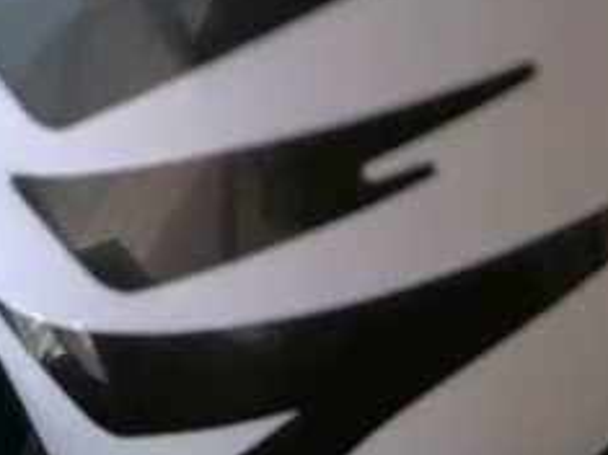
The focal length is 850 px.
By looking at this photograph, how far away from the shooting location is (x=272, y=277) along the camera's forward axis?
52 millimetres

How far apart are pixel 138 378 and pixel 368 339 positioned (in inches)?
0.65

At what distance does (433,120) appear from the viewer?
0.154 ft

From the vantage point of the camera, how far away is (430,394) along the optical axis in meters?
0.06

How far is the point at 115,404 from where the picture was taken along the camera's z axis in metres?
0.06

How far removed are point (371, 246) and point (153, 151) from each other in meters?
0.01

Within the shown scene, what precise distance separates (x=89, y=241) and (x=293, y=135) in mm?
16

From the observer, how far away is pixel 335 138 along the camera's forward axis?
4.7cm

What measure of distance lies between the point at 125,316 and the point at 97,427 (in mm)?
13

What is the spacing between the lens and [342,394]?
5.7 centimetres

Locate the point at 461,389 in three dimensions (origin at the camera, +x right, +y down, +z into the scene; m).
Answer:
(0.010, 0.011, 0.057)

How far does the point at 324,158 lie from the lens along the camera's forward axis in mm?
48

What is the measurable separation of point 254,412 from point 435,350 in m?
0.01

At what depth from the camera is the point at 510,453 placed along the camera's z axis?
61 millimetres

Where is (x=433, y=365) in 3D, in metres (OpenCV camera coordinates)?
(0.008, 0.009, 0.056)

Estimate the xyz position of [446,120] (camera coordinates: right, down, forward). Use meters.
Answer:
(0.008, -0.006, 0.047)

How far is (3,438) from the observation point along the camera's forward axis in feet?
0.28
